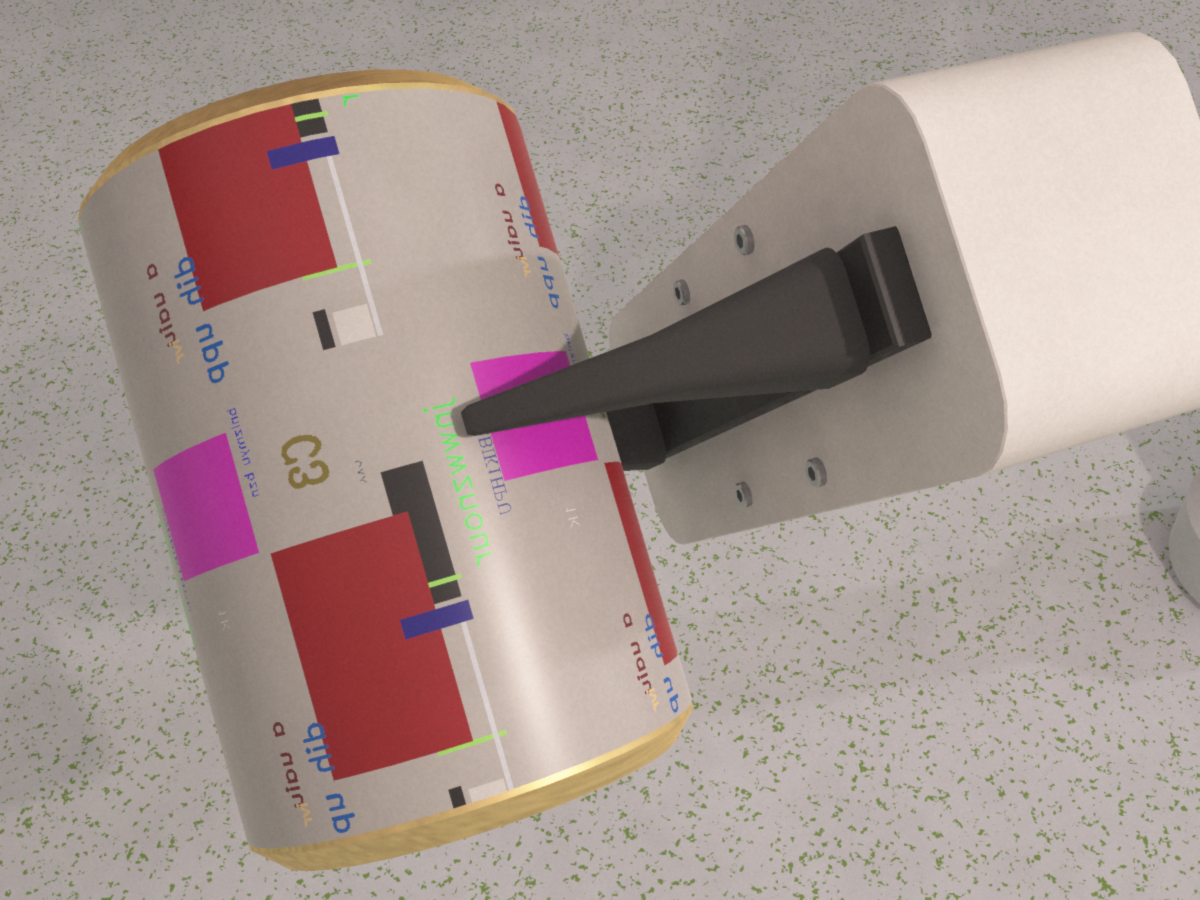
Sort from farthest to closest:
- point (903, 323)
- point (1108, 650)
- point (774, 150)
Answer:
point (774, 150) → point (1108, 650) → point (903, 323)

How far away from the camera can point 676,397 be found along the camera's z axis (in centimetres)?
18.4

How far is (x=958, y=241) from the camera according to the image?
0.162 m

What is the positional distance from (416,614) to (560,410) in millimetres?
34

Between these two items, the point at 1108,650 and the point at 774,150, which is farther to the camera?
the point at 774,150

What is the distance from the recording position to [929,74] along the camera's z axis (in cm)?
17.1

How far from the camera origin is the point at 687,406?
0.817ft

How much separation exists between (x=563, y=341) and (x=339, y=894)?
0.315 metres

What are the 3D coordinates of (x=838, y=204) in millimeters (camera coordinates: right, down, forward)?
(34, -35, 187)

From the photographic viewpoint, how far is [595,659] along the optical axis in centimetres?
18.5

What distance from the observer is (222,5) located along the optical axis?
89.8 centimetres

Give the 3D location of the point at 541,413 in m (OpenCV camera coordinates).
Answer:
(-0.008, -0.005, 0.179)

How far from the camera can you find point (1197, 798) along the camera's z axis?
0.457 meters

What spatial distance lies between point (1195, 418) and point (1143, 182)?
456 millimetres

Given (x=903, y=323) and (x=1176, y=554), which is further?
(x=1176, y=554)

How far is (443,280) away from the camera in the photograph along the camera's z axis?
185mm

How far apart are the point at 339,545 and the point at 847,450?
8.1cm
